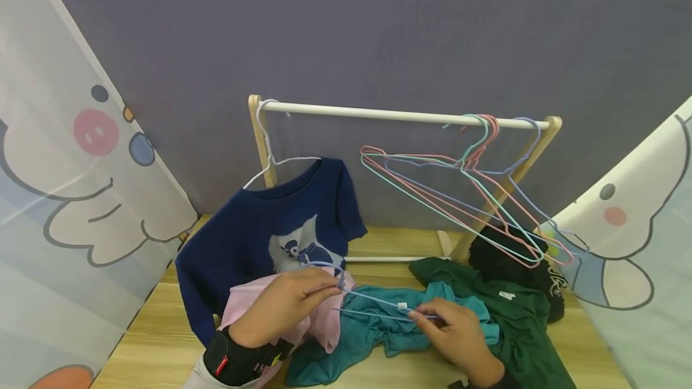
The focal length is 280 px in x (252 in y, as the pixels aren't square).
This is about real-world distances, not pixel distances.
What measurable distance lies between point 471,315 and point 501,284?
290mm

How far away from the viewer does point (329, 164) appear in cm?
58.6

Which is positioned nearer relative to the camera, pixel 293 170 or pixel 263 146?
pixel 263 146

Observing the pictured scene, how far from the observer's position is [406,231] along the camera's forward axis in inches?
31.37

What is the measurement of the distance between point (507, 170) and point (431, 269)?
307mm

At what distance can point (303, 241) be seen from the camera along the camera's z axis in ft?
2.132

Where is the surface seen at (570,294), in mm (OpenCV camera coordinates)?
(547, 272, 653)

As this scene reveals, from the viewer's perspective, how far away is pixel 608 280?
0.575 meters

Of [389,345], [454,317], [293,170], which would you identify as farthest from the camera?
[293,170]

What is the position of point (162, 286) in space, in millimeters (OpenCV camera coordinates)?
(-418, 232, 627)

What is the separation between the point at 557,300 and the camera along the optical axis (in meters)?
0.593

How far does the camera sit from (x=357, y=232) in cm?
76.8

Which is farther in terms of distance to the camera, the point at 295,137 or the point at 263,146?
the point at 295,137

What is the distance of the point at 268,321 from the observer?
338 millimetres

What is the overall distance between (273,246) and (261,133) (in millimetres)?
282

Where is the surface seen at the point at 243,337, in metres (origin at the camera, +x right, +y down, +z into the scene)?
(-0.128, 0.198, 0.338)

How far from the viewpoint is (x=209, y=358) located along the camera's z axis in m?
0.334

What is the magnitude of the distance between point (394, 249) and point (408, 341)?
0.881 feet

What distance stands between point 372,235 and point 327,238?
140 mm

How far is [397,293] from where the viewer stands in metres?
0.619

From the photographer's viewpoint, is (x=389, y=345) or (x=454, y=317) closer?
(x=454, y=317)

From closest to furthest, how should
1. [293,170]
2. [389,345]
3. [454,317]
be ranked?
[454,317] < [389,345] < [293,170]

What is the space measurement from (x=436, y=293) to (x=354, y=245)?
259 mm
